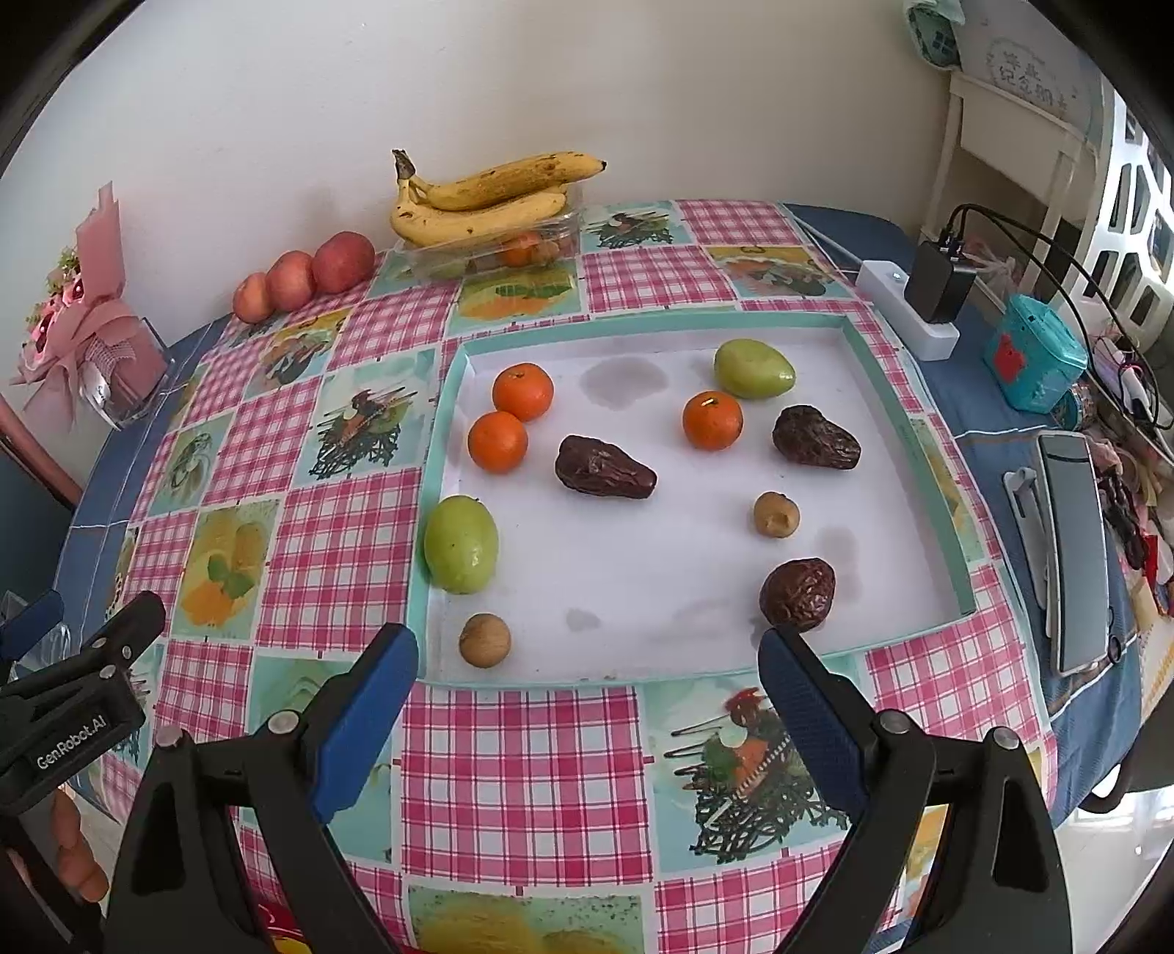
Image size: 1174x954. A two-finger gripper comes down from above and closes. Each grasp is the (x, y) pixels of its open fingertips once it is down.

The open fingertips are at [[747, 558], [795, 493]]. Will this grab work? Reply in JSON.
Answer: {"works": true}

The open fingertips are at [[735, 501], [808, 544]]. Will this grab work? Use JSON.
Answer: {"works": true}

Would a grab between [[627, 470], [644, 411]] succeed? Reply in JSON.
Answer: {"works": false, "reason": "finger_hits_object"}

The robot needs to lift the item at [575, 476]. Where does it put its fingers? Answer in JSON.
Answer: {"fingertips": [[591, 523], [614, 441]]}

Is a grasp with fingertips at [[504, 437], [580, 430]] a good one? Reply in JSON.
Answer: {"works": false, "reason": "finger_hits_object"}

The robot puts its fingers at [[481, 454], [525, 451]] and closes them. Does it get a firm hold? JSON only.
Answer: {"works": false, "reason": "too_narrow"}

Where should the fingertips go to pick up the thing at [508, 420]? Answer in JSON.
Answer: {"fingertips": [[459, 475], [546, 435]]}

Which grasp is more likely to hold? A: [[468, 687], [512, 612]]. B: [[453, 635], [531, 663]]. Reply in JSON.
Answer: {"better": "B", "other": "blocked"}

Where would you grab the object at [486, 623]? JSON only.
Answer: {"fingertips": [[456, 631], [530, 660]]}

